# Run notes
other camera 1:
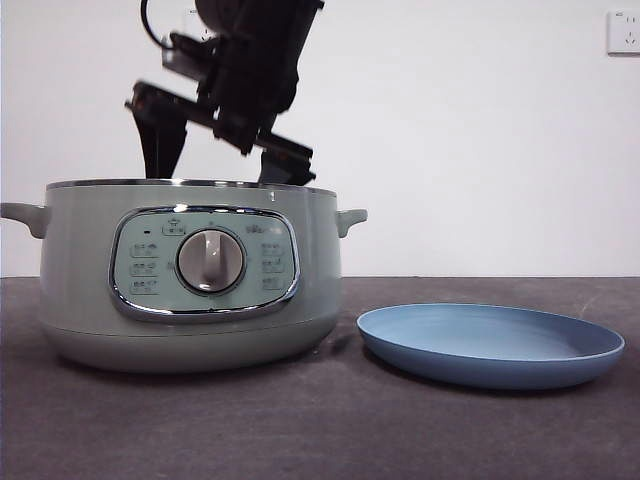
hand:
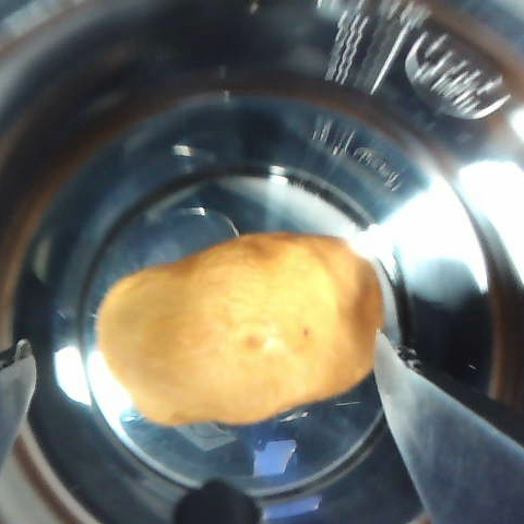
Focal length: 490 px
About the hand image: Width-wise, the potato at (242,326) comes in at 6 cm.
